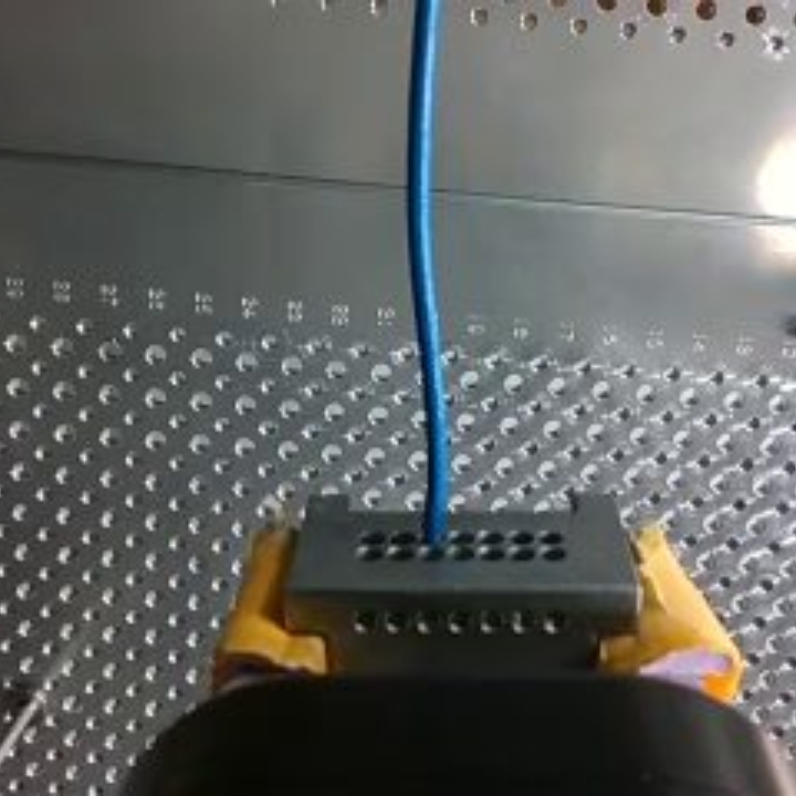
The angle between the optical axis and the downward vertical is 16°.
